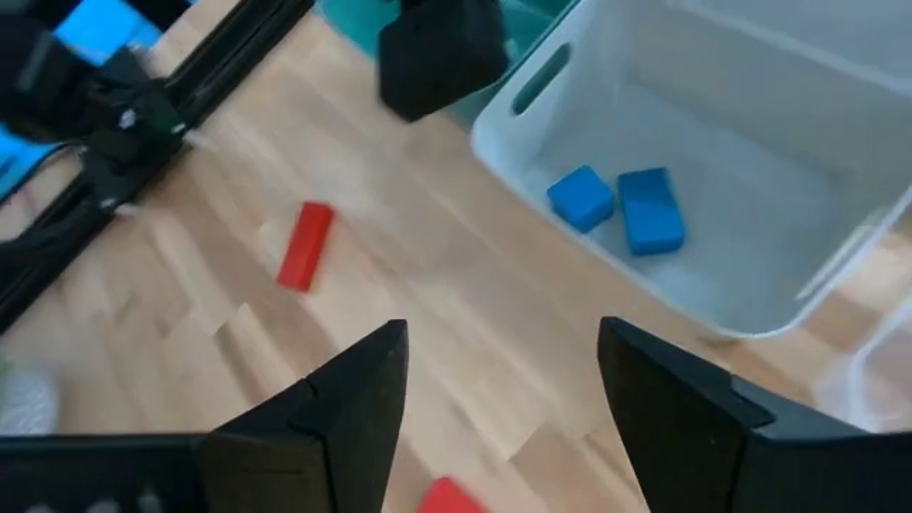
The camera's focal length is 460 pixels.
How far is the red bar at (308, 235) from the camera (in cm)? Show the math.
Actual span ≈ 7.4 cm
Edge pixels: (291, 288), (319, 204)
Span in the image = √((319 - 291)² + (288 - 204)²) = 89 px
Distance = focal length · actual span / span in the image = 460 · 7.4 / 89 = 38.2 cm
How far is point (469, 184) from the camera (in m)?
0.363
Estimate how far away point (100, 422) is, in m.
0.416
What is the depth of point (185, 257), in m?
0.445
